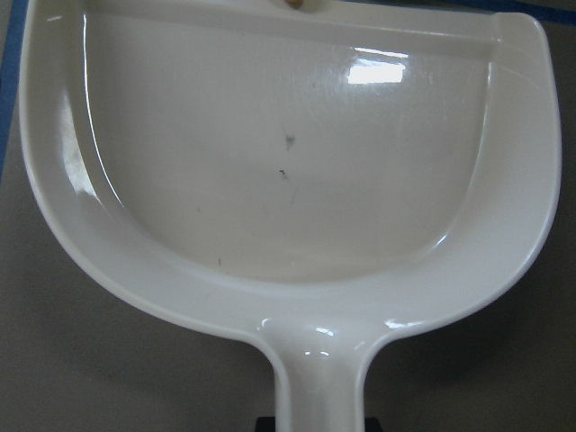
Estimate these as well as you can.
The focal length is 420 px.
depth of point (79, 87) 0.203 metres.
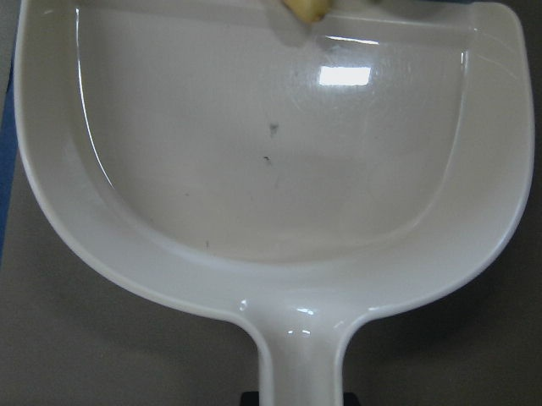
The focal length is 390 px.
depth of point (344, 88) 0.211 metres.
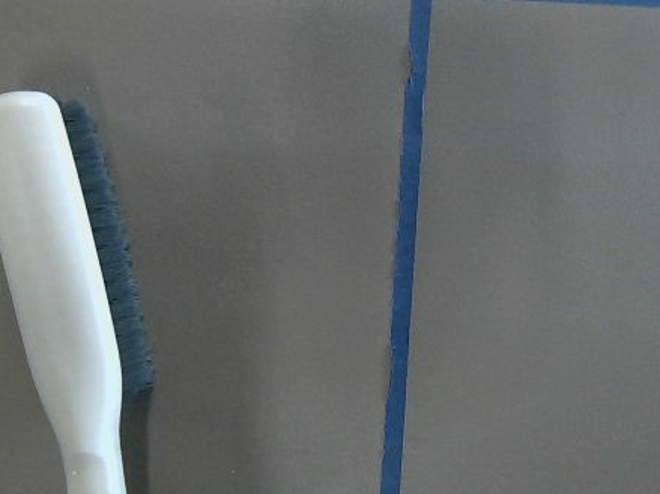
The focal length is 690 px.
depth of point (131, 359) 0.351 metres.
